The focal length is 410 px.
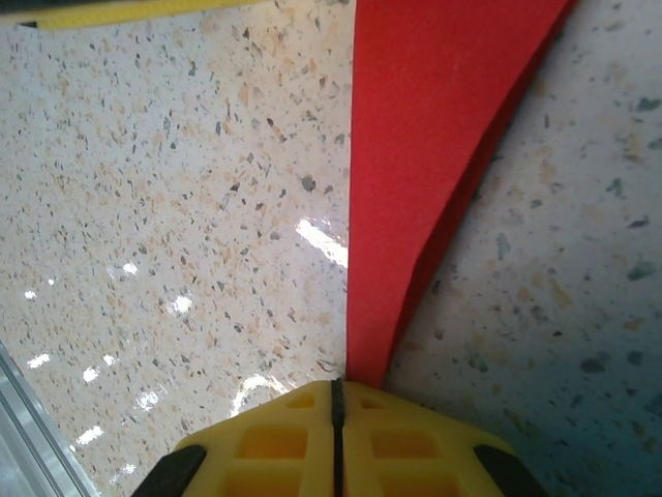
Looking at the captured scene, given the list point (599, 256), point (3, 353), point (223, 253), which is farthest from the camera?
point (3, 353)

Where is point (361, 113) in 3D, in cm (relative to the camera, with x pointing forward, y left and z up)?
(7.7, -0.6, 2.7)

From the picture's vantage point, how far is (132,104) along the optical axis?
0.119 metres

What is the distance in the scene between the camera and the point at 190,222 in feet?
0.375

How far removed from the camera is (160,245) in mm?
124

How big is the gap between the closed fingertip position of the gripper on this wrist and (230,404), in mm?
43

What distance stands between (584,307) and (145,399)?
0.473 feet

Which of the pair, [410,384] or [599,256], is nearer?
[599,256]

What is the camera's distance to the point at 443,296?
0.077m

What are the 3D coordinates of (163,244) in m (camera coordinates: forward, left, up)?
(0.123, 0.051, 0.002)

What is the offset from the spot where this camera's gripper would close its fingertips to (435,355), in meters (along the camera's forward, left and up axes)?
(-0.013, -0.019, 0.014)

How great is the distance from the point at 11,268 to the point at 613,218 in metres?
0.243

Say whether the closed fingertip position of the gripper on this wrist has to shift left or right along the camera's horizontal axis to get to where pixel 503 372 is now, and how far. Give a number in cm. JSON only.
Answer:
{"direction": "right", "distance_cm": 3.0}

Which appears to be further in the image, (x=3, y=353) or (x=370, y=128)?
(x=3, y=353)

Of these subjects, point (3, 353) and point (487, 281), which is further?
point (3, 353)

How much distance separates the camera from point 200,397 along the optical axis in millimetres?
127

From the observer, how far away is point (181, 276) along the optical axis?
122 mm

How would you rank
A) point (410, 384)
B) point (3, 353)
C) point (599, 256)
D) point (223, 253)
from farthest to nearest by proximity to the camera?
point (3, 353) → point (223, 253) → point (410, 384) → point (599, 256)

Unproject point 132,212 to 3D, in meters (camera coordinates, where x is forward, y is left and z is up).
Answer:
(0.130, 0.064, 0.013)

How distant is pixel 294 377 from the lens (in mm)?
103

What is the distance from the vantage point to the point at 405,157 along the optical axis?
0.242 feet

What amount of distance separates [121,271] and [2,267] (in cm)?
11.4

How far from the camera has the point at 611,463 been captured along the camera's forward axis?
0.066 m

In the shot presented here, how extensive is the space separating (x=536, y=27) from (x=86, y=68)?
0.133 metres

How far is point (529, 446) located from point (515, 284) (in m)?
0.030

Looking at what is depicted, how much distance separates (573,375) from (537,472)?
2.1cm

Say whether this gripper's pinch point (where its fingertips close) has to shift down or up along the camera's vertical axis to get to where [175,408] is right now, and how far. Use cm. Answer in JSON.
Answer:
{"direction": "down", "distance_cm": 1.8}
